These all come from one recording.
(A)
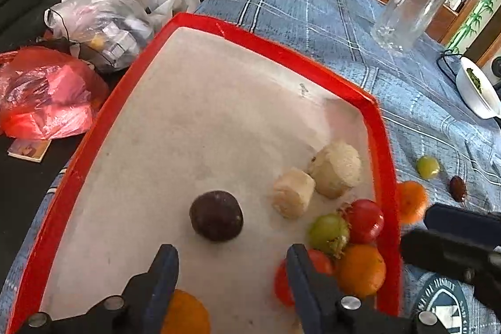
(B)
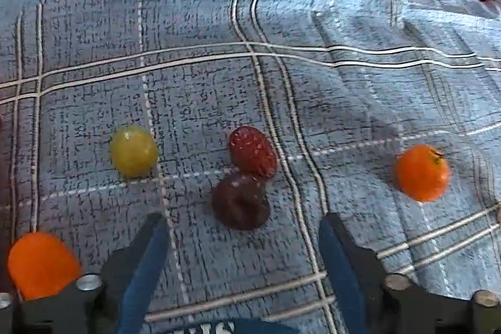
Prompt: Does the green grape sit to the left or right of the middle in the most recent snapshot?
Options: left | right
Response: left

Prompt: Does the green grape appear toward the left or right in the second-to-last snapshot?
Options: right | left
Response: right

